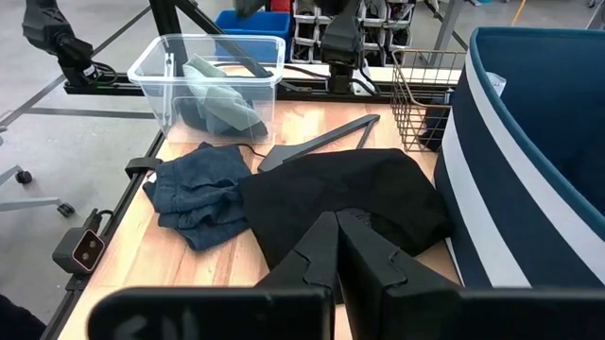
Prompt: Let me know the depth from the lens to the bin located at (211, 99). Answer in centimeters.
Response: It's 52.8 cm away.

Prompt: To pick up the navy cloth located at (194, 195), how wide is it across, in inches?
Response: My estimate is 6.0 in.

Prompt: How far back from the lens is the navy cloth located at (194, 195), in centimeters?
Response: 45.3 cm or so.

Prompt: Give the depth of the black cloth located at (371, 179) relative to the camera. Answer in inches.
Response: Close to 18.5 in.

